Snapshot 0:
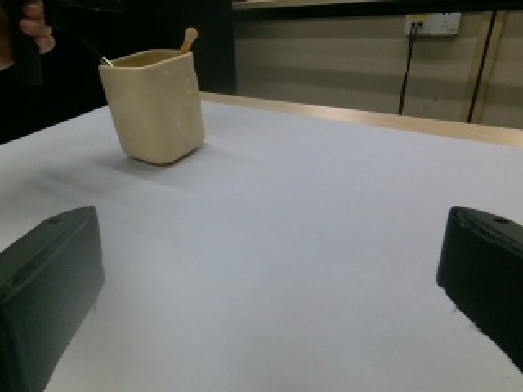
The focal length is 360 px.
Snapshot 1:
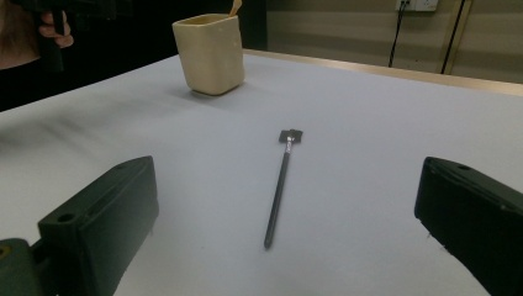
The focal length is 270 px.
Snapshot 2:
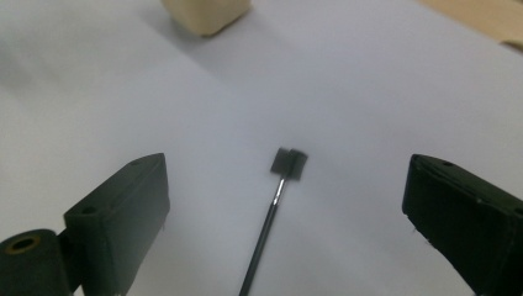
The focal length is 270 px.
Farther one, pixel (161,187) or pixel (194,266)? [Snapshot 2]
Pixel (194,266)

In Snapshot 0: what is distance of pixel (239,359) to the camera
About 189 millimeters

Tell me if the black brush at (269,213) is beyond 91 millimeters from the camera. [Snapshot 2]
Yes

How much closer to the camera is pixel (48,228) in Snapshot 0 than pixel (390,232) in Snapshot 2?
121 millimeters

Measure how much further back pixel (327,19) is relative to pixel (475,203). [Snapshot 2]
About 225 millimeters

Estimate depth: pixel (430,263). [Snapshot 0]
About 239 millimeters

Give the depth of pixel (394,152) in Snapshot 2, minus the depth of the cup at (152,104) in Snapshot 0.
-134 millimeters

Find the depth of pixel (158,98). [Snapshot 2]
About 267 millimeters

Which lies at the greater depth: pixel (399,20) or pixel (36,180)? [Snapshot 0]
Pixel (399,20)

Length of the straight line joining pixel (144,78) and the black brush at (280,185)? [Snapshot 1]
About 449 millimeters

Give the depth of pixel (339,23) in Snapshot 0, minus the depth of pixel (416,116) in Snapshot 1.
1115 millimeters

